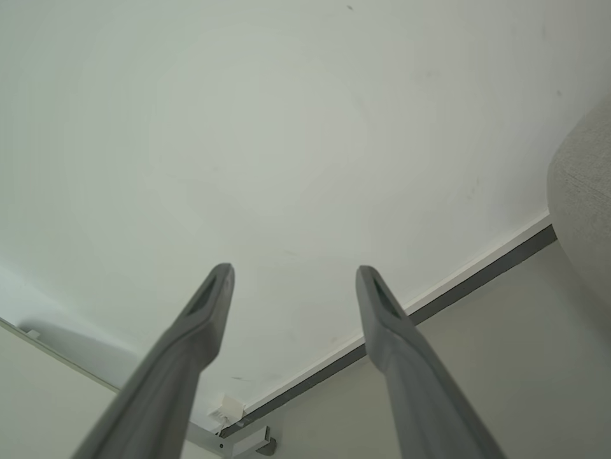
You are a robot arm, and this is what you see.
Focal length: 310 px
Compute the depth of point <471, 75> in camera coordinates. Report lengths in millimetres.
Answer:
~521 millimetres
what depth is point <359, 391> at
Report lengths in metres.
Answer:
~0.772 metres
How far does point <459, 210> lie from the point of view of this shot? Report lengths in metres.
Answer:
~0.629 metres
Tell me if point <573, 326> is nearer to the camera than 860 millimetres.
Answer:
yes
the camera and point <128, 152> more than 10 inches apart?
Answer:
yes
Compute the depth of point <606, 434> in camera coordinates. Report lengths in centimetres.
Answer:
~38.0 centimetres
